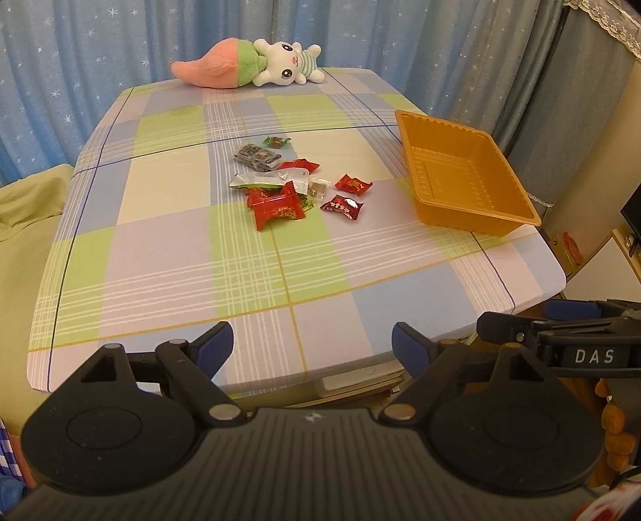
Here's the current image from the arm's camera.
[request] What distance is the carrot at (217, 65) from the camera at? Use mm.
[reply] roughly 566 mm
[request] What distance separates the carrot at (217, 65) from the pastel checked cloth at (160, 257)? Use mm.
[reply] roughly 495 mm
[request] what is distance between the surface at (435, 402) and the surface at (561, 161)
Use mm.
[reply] roughly 1524 mm
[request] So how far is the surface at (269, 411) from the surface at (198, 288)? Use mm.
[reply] roughly 286 mm
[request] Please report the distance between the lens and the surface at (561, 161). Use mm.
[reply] roughly 983 mm
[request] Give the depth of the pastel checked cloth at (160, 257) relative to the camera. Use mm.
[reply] roughly 341 mm
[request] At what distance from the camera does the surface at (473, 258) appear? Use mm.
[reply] roughly 385 mm
